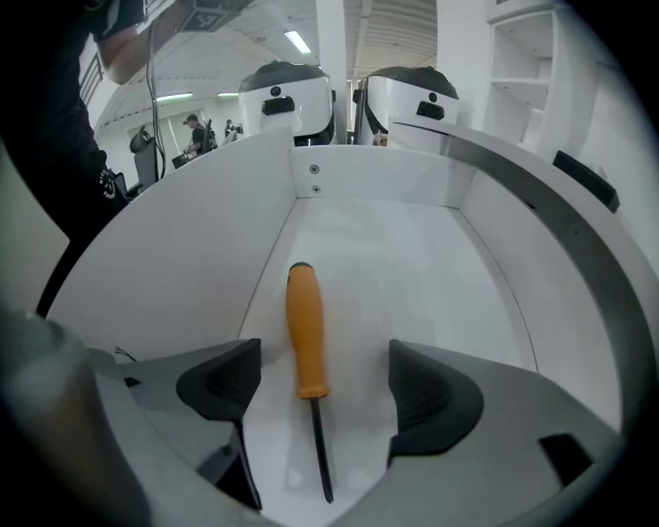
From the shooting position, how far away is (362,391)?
8.5cm

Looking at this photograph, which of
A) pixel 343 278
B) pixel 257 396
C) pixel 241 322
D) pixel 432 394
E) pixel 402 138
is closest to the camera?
pixel 432 394

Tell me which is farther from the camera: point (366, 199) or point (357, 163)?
point (366, 199)

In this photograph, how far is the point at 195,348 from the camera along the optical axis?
0.067 meters

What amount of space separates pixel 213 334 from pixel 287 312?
0.053m

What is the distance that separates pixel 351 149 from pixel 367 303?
20.2cm

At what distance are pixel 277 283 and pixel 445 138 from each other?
0.312 m

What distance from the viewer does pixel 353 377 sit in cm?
9.2

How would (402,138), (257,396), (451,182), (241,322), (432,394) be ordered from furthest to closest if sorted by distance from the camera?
(402,138) → (451,182) → (241,322) → (257,396) → (432,394)

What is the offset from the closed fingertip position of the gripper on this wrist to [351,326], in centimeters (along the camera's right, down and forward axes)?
(2.5, -0.6, 0.9)

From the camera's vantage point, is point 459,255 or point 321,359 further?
point 459,255

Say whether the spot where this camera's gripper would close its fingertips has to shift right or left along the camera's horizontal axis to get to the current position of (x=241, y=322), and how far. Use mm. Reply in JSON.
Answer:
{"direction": "left", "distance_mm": 65}

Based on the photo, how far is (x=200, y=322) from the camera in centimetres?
7.4

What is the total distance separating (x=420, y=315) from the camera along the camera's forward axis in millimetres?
116

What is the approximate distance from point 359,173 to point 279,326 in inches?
8.80

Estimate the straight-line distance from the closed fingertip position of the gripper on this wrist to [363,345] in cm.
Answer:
3.3

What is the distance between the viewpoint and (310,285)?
0.111 m

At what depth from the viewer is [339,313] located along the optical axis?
122mm

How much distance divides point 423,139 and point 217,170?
1.146 feet

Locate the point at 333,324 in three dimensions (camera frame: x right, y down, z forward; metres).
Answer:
(0.003, 0.046, 0.117)

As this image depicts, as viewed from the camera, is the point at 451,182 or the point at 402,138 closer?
the point at 451,182

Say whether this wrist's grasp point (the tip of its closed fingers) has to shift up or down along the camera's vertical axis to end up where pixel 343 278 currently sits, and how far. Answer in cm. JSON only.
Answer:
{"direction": "up", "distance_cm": 4.1}

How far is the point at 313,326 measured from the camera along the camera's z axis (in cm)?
9.7

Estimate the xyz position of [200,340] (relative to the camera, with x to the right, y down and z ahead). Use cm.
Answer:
(-7.6, 4.4, 7.2)

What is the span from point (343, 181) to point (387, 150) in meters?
0.078

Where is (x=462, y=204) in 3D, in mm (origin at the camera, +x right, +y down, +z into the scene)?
(231, -105, 209)

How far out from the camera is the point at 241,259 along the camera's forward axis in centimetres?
11.6
